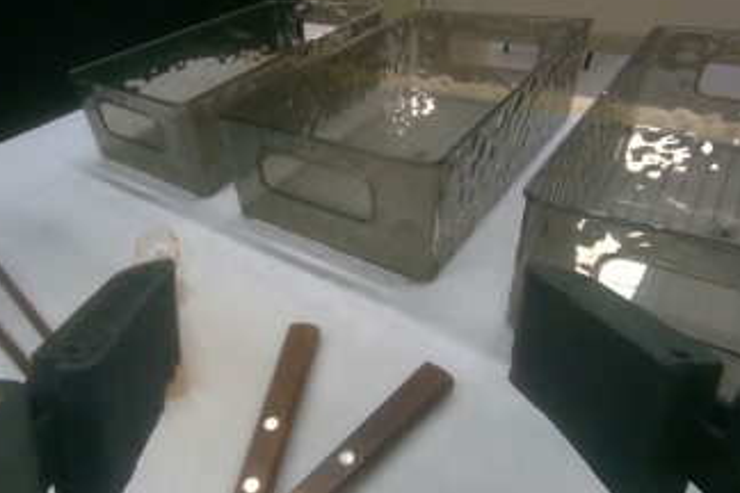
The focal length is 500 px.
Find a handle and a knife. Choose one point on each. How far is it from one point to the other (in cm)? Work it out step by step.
Handle: pixel (332, 478), depth ≈ 18.9 cm
Knife: pixel (275, 421), depth ≈ 21.1 cm
Difference across the image ≈ 2.7 cm
Depth difference = 21.1 − 18.9 = 2.2 cm
Total distance = √(difference across the image² + depth difference²) = √(2.7² + 2.2²) = 3.5 cm
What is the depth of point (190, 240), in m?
0.341
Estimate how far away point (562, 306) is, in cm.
7.7
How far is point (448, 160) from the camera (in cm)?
24.3
